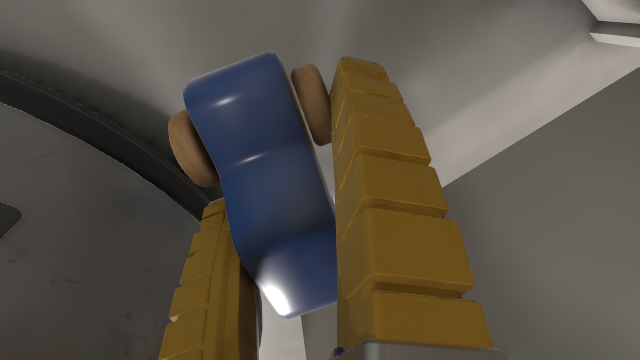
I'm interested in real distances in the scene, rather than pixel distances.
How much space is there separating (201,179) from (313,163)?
45mm

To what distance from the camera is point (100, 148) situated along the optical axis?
0.646 ft

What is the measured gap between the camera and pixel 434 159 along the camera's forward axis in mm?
355

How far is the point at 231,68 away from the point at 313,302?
0.308 ft

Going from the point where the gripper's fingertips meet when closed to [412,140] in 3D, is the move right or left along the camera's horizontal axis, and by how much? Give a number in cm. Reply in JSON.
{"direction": "right", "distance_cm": 1.8}

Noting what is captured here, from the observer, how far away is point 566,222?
202 mm

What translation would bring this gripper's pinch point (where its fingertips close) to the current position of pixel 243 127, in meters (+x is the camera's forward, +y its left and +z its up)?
(-0.035, 0.030, 0.021)

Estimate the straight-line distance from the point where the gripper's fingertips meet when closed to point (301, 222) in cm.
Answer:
4.4

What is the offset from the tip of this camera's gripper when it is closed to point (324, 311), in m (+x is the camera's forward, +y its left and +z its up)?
(0.123, -0.002, -0.115)

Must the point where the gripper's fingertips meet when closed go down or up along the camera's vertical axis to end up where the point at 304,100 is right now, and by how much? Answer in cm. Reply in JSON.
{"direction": "up", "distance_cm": 3.1}

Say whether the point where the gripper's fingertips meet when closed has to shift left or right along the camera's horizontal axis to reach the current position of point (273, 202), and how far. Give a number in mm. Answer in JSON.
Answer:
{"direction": "left", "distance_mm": 19}

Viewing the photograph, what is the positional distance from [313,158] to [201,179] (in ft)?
0.15

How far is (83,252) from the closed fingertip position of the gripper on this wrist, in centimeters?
12.2

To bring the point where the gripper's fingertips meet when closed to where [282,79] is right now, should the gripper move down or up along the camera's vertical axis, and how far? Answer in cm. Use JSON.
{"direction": "up", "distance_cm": 3.7}

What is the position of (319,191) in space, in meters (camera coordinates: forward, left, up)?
(0.103, 0.000, -0.004)

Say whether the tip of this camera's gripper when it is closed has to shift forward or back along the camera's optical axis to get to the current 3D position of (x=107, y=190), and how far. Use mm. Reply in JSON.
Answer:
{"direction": "forward", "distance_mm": 37}

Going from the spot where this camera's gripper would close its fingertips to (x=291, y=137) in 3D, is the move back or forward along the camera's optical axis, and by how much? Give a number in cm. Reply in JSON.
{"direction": "back", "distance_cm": 3.2}

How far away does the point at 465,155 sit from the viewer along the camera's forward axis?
0.36 m

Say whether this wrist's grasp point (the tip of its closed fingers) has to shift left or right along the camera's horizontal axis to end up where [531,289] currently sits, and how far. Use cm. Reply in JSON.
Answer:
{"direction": "right", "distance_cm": 13.1}

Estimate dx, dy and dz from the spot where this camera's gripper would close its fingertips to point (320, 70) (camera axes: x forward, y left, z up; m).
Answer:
(0.138, 0.002, 0.105)
